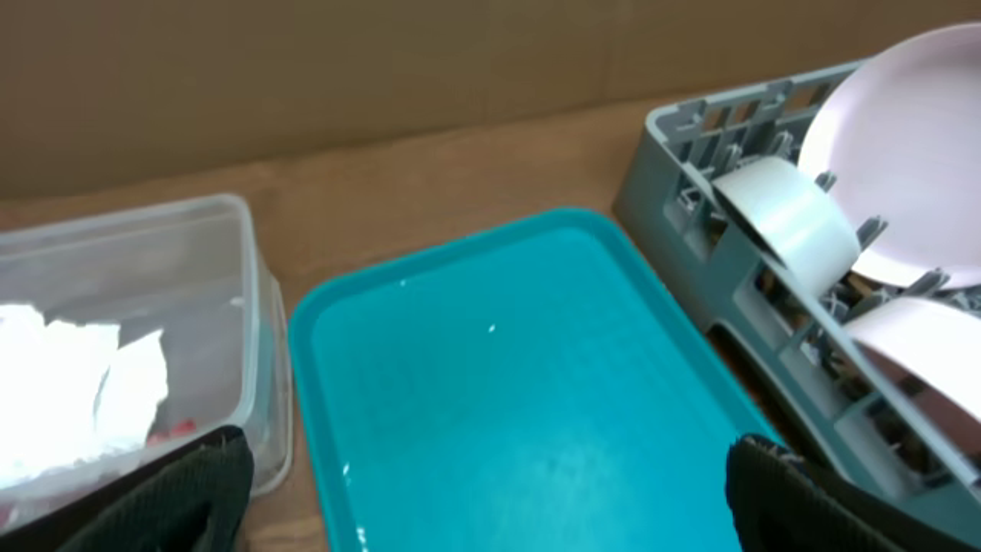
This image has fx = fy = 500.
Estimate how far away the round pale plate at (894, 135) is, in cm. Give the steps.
Physical span ≈ 17.8 cm
Edges: (889, 49), (889, 282)
Apparent span = 282 - 49 = 233 px
Depth = focal length * physical span / apparent span = 500 * 17.8 / 233 = 38.2 cm
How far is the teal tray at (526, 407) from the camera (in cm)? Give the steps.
Physical span ≈ 32.8 cm
Edges: (296, 381), (733, 381)
Apparent span = 733 - 296 = 437 px
Depth = focal length * physical span / apparent span = 500 * 32.8 / 437 = 37.5 cm
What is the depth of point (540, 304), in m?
0.43
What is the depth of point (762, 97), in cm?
45.8
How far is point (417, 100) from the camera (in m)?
0.53
